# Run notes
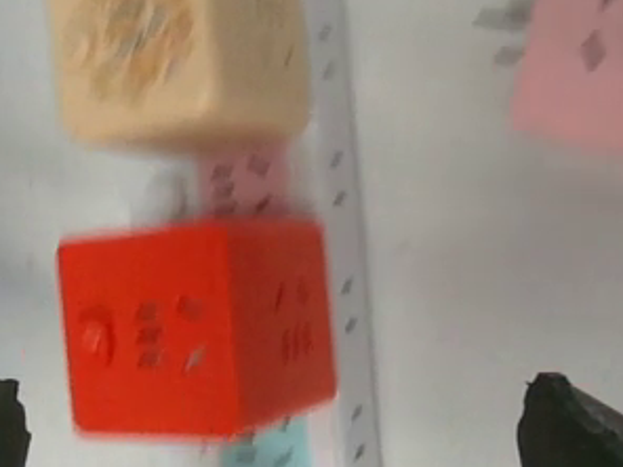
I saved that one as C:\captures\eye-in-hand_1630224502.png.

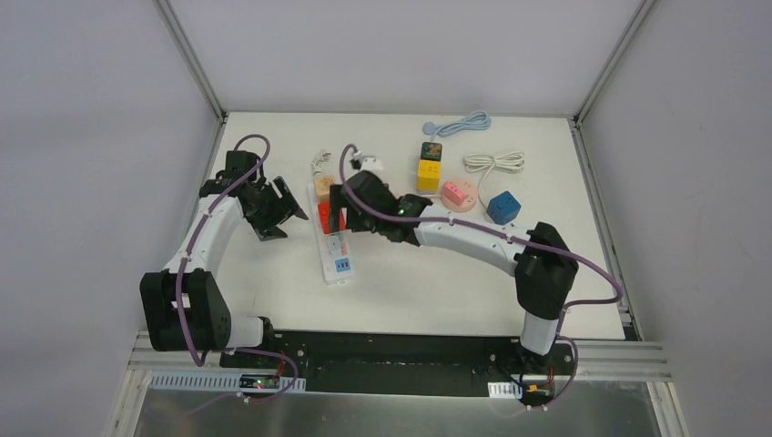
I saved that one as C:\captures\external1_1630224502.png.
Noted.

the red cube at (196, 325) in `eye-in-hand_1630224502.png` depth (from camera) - 0.241 m
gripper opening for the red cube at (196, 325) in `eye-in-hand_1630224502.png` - 0.078 m
